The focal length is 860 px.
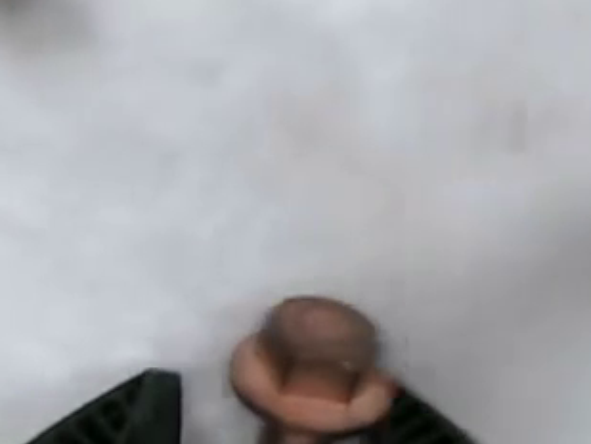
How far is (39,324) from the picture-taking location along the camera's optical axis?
4.44 inches

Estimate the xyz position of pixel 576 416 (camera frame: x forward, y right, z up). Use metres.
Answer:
(0.125, 0.040, -0.028)

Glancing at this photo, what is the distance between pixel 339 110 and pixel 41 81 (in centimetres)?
3.6

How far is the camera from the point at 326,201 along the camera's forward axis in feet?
0.362

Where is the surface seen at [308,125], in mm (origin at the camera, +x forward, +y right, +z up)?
(106, 2, 12)

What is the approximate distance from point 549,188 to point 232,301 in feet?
0.140

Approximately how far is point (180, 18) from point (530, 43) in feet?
0.134

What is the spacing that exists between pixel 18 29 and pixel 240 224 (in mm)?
35

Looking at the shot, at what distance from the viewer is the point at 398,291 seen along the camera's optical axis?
116mm

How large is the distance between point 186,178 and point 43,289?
0.024m

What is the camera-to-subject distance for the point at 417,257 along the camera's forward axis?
114mm

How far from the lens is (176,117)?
105mm

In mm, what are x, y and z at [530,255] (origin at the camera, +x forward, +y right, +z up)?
(116, 30, -4)

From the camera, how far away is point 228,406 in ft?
0.394

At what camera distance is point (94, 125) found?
0.104 metres

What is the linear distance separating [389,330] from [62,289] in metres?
0.044

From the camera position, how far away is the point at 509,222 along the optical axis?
0.373ft

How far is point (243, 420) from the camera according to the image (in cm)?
12.1
